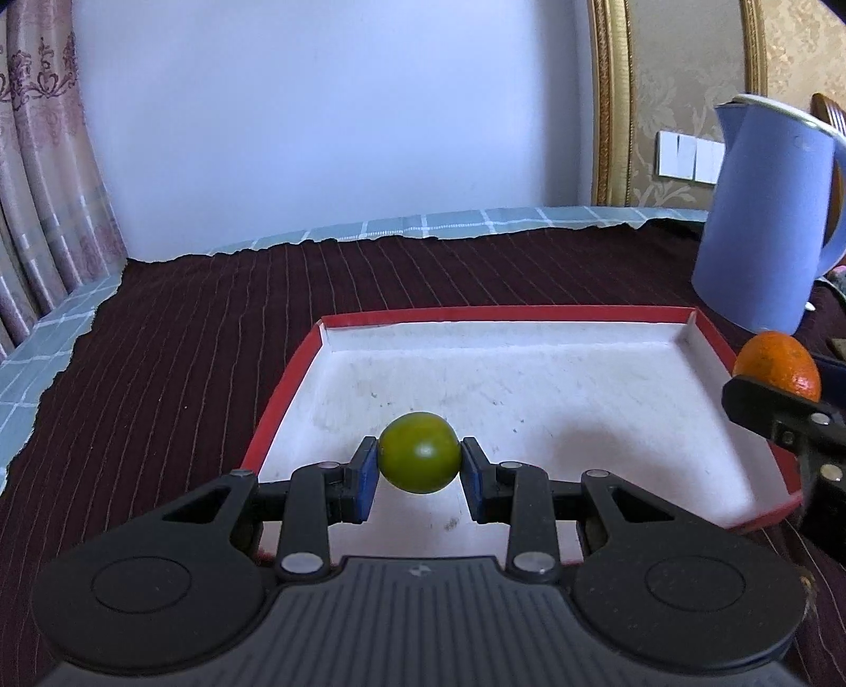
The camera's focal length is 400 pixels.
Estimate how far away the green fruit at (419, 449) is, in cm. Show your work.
Actual size ≈ 2.9 cm
Endpoints: (419, 411), (419, 493)
Size in the image = 493 − 411 = 82 px
Distance = focal length × actual size ÷ size in the image = 400 × 2.9 ÷ 82 = 14.1 cm
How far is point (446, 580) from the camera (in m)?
0.06
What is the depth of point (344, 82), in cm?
63.9
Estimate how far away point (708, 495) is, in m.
0.18
